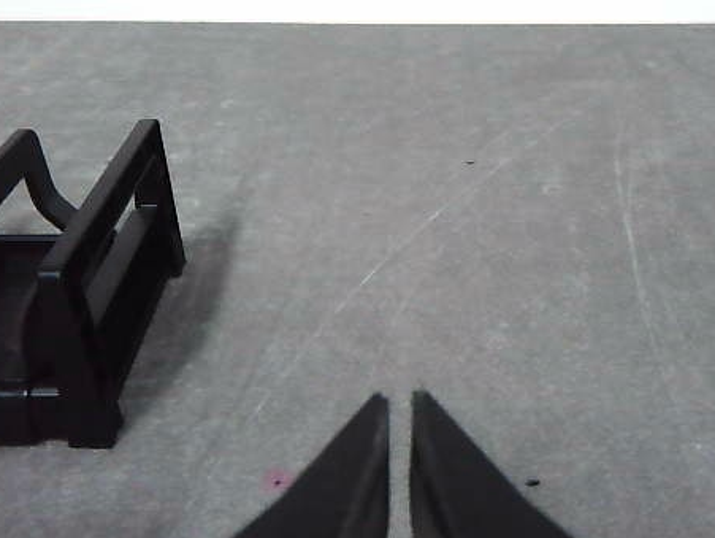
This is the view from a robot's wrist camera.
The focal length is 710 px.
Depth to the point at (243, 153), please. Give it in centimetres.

Close to 46.0 cm.

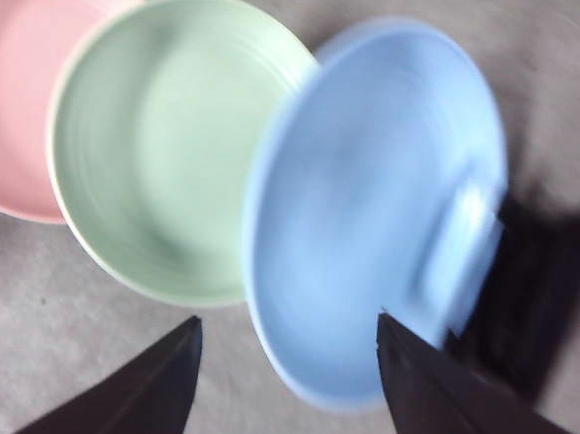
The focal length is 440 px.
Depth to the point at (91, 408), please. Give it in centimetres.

Close to 7.7 cm.

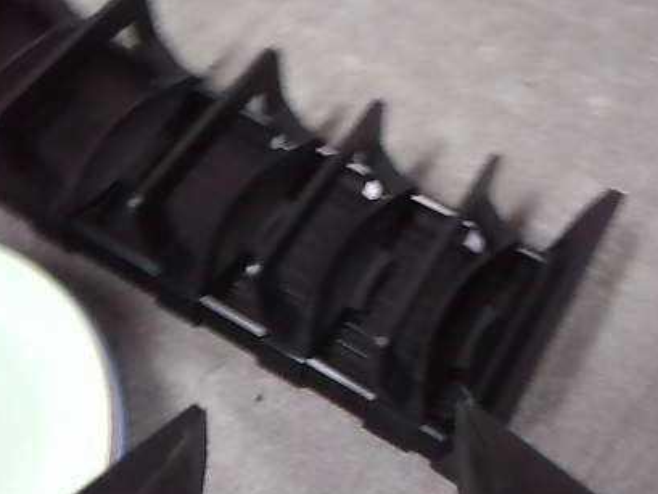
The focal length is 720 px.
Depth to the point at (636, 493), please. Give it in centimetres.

Close to 31.2 cm.

